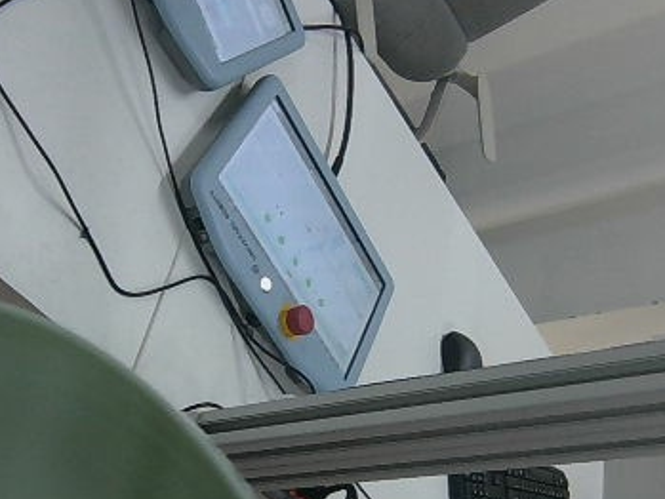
What's the 3D distance the point at (557,187) to the point at (574,185)? Answer in cm. Tell me briefly.
Approximately 5.4 cm.
I'd like the distance from the camera to the point at (250,206). Answer in cm. Tell me briefly.
It's roughly 84.6 cm from the lens.
Please report the distance between the lens and the point at (540,376). Answer in cm. Tell me briefly.
Approximately 44.1 cm.
Please identify which of the point at (574,185) and the point at (441,189) is nearest the camera. Tell me briefly.
The point at (441,189) is nearer.
I need to know: is the point at (210,216) over 200 cm from the camera? Reply YES or NO.
NO
If you stretched a string from the point at (250,206) straight to the point at (210,216), how long would it be? Answer in cm. Tell me briefly.
Estimated: 6.9 cm.
